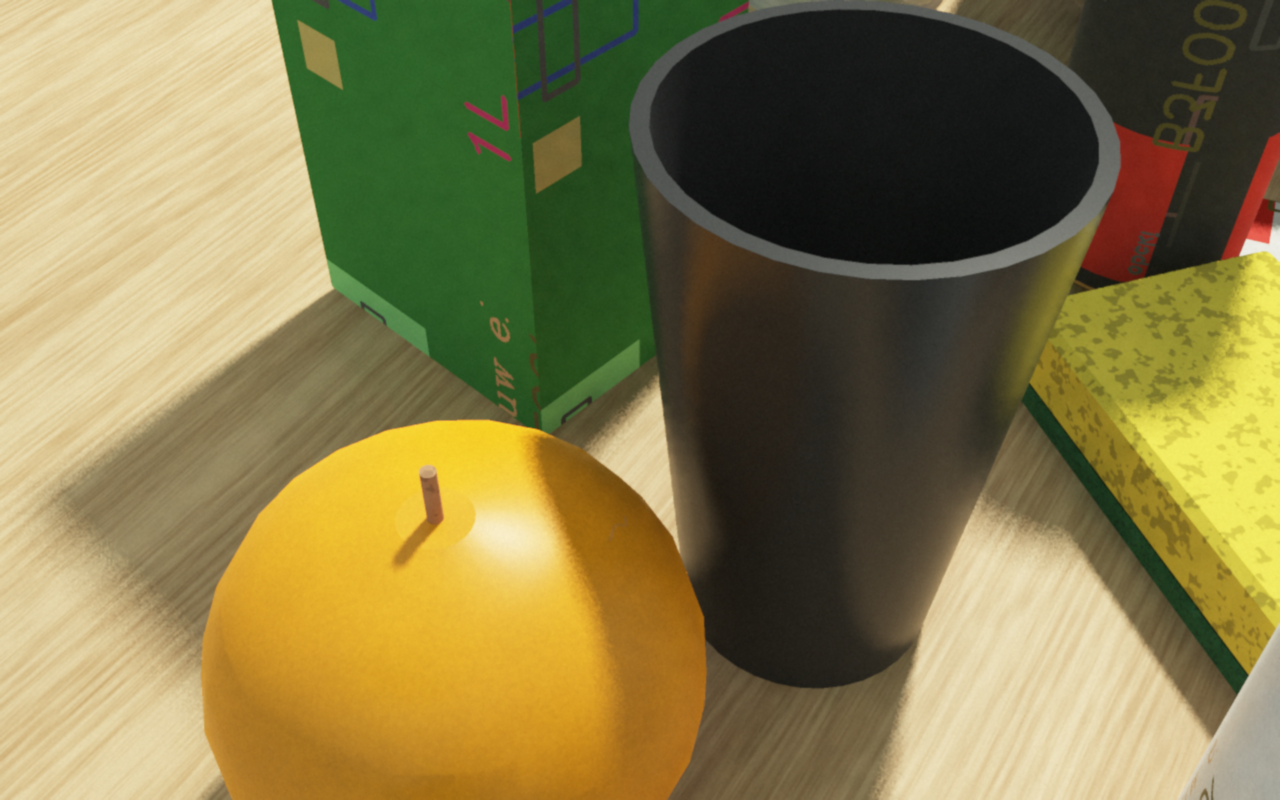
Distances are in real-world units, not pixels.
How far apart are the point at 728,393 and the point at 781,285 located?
0.028 m

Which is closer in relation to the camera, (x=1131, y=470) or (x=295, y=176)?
(x=1131, y=470)

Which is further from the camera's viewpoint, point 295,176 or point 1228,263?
point 295,176

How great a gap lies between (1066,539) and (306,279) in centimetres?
19.7

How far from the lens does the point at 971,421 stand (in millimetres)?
205

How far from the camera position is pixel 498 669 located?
0.610 ft

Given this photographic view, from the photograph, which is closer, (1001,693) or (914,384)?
(914,384)

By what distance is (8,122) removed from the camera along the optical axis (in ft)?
1.312

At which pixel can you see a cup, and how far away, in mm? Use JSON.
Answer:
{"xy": [839, 362], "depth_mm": 189}

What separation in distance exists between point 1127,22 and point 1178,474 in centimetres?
10.1

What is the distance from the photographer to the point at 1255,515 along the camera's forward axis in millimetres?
262

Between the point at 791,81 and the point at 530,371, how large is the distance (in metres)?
0.095

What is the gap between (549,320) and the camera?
0.288m

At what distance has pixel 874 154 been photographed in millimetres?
240

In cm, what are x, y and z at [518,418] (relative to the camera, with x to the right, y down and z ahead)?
(-2.8, 0.4, 31.2)

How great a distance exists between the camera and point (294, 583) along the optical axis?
194mm

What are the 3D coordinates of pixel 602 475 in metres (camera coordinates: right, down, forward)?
(-0.006, 0.012, 0.216)

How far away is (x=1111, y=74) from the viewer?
0.305 meters
